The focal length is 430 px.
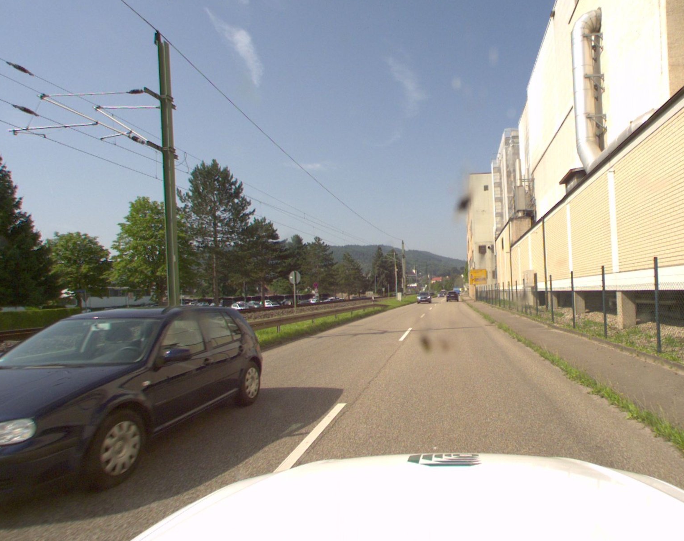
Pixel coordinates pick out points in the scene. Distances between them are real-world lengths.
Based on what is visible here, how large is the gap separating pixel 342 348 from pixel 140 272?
36.9 meters

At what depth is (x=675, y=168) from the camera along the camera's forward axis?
25.2ft

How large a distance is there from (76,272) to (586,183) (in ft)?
150

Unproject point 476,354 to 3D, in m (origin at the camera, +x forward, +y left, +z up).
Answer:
(9.97, -3.26, -2.00)

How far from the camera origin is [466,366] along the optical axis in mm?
8573

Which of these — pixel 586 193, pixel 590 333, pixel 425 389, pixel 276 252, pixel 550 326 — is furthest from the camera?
pixel 276 252

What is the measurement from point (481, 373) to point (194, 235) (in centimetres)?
4494

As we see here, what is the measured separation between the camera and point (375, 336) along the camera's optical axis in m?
15.3

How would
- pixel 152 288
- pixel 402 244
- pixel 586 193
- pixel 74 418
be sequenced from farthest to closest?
pixel 402 244
pixel 152 288
pixel 586 193
pixel 74 418

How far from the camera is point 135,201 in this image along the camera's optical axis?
151ft

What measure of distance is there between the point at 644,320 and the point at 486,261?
51.9 meters

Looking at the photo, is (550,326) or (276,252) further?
(276,252)

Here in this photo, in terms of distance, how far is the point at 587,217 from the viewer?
537 inches

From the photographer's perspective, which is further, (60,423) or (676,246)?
(676,246)

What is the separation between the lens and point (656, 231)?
856 centimetres

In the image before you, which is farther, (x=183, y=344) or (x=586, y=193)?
(x=586, y=193)

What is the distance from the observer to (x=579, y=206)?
14.6m

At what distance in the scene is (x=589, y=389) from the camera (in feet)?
18.7

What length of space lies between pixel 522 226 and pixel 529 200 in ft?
12.4

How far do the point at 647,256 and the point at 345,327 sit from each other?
13.3 metres

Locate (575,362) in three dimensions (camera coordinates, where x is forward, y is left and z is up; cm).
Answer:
(768, -457, -178)

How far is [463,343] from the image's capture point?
40.5 ft

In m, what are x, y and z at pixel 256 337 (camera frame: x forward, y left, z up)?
(6.79, 1.16, -0.98)
